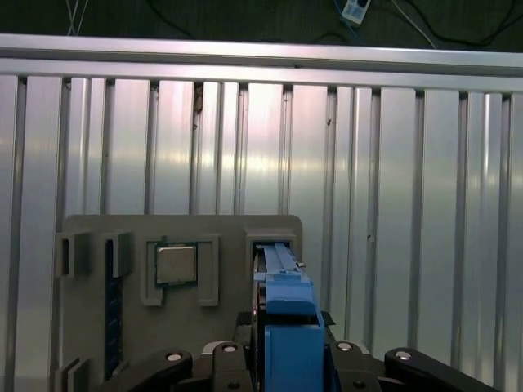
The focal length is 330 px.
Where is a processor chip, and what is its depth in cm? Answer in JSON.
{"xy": [176, 264], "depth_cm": 27.1}
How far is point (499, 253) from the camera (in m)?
0.290
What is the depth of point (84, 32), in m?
1.141
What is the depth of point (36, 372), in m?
0.285
